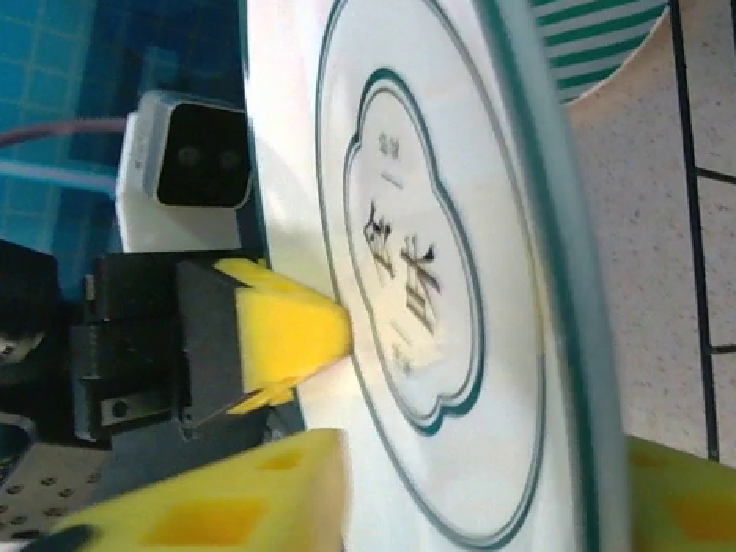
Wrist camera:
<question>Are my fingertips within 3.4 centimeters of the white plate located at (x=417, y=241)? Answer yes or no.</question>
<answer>no</answer>
